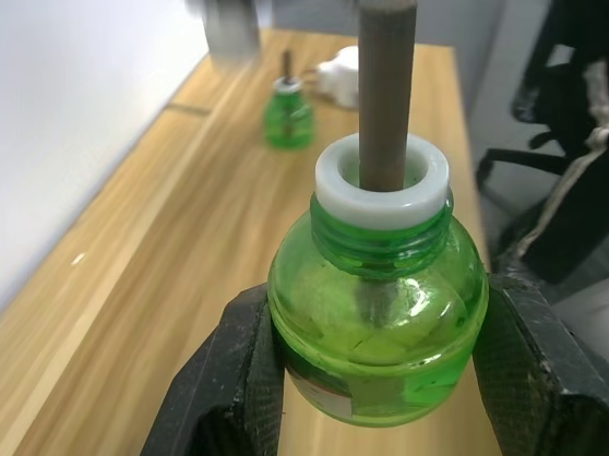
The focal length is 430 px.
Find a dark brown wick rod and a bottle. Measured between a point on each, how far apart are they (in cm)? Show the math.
Dark brown wick rod: at (389, 21), depth ~ 5.4 cm
Bottle: at (379, 278), depth ~ 6.9 cm
Offset across the image ~ 3.3 cm
Depth offset = 6.9 - 5.4 = 1.5 cm
Straight-line distance = sqrt(offset across the image**2 + depth offset**2) = sqrt(3.3**2 + 1.5**2) = 3.6 cm
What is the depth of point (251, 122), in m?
0.407
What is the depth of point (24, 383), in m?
0.225
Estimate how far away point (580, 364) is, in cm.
6.2
